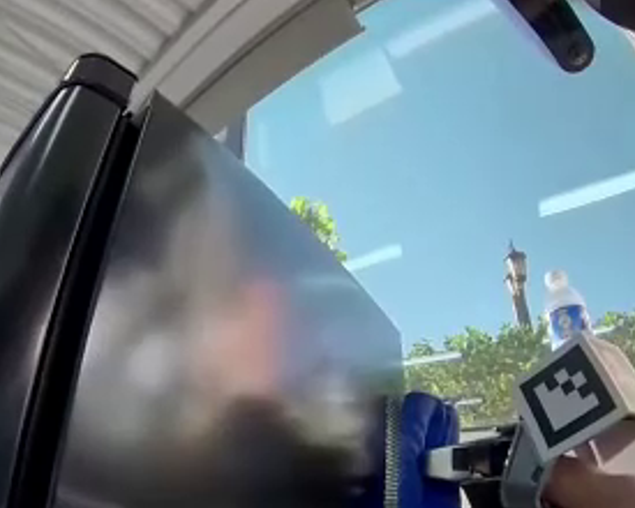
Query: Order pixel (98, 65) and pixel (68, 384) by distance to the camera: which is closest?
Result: Pixel (68, 384).
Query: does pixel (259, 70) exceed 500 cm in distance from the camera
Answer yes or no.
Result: No.
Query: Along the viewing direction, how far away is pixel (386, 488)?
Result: 26.2 cm.
